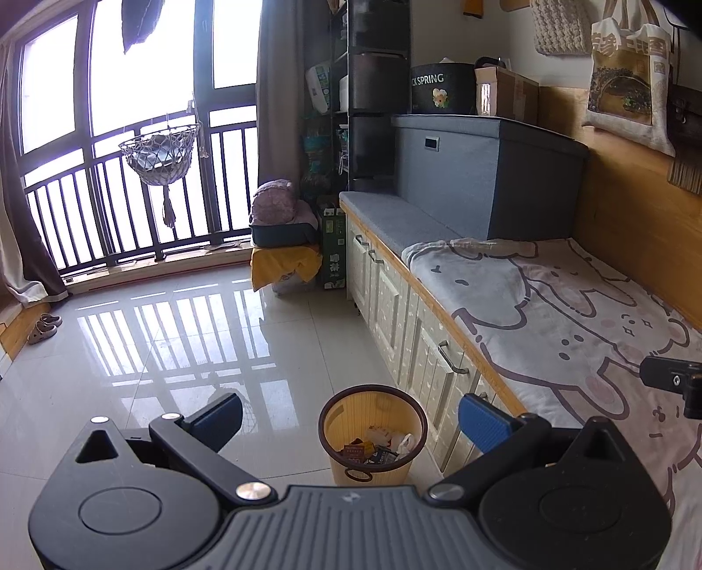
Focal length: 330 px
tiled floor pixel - (x=176, y=347)
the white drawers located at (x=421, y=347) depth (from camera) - 2.7 ft
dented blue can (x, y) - not found
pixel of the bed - (x=571, y=316)
